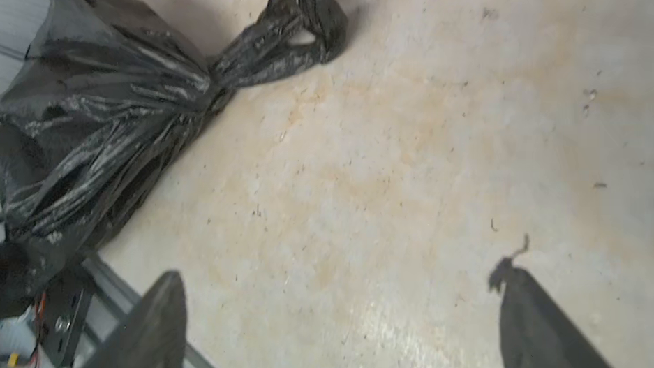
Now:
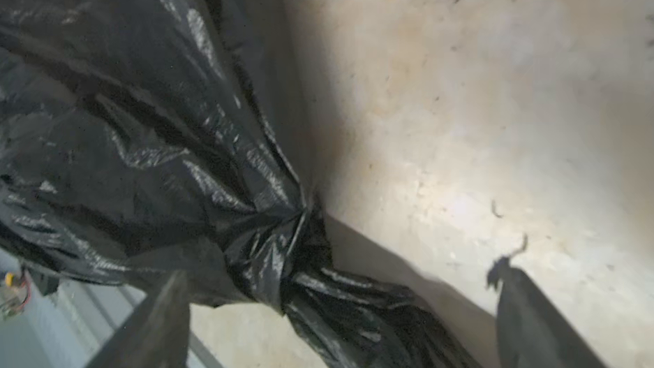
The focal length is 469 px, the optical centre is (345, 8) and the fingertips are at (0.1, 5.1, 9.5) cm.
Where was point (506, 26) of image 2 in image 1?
[498, 99]
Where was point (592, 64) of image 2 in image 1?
[552, 122]
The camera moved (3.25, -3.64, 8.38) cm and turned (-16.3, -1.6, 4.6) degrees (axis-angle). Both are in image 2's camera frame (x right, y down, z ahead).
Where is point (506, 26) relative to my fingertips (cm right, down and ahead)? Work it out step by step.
In image 1: (498, 99)
Lens distortion: small, but non-square pixels can throw off triangulation
Depth ≈ 15.1 cm
Right of the camera = (x - centre x) · depth / focal length = (506 - 345) · 15.1 / 469 = 5.2 cm
Down from the camera = (y - centre y) · depth / focal length = (26 - 8) · 15.1 / 469 = 0.6 cm
From the fingertips = (right, down, depth) - fingertips = (5.2, 0.6, 15.1) - (0.1, 5.1, 9.5) = (5.1, -4.5, 5.6) cm
Would closing now pinch that exact spot? no
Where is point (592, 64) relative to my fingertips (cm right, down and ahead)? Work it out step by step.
In image 1: (552, 122)
Lens distortion: small, but non-square pixels can throw off triangulation
Depth ≈ 13.5 cm
Right of the camera = (x - centre x) · depth / focal length = (592 - 345) · 13.5 / 469 = 7.1 cm
Down from the camera = (y - centre y) · depth / focal length = (64 - 8) · 13.5 / 469 = 1.6 cm
From the fingertips = (right, down, depth) - fingertips = (7.1, 1.6, 13.5) - (0.1, 5.1, 9.5) = (7.0, -3.5, 4.0) cm
Would closing now pinch that exact spot? no
